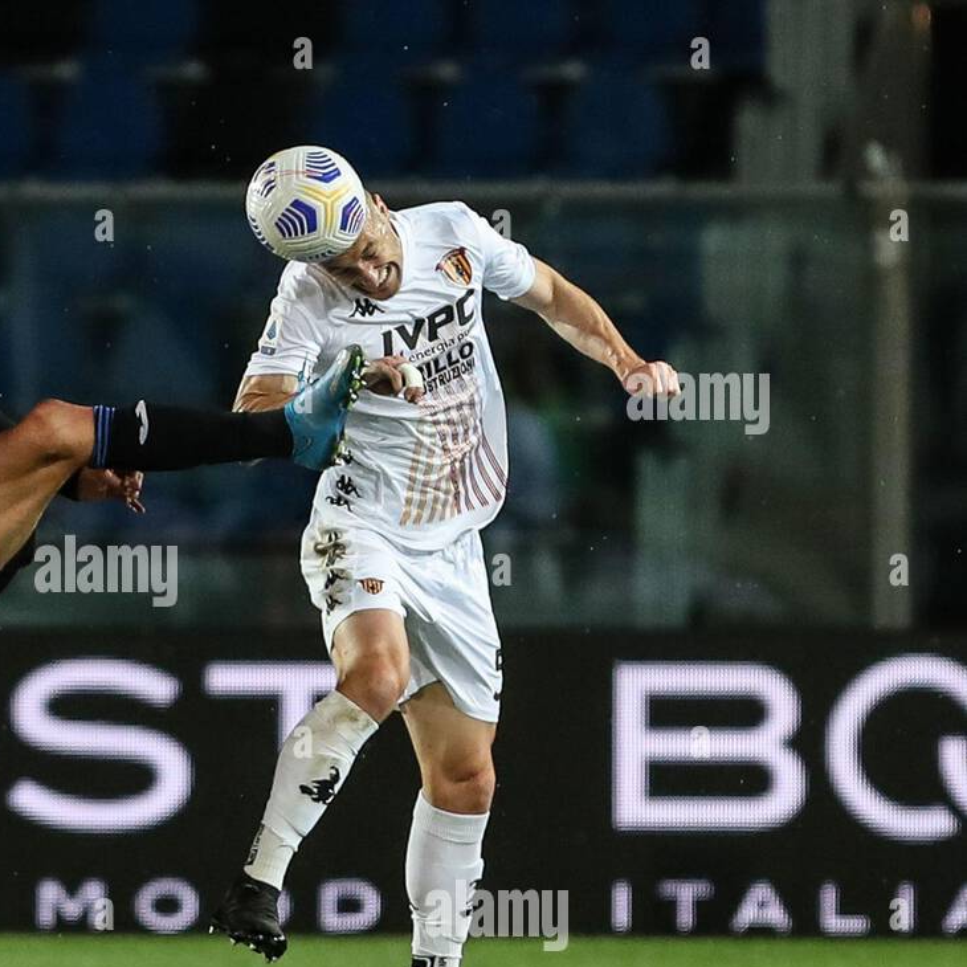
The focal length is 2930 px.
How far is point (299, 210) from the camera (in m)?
5.766
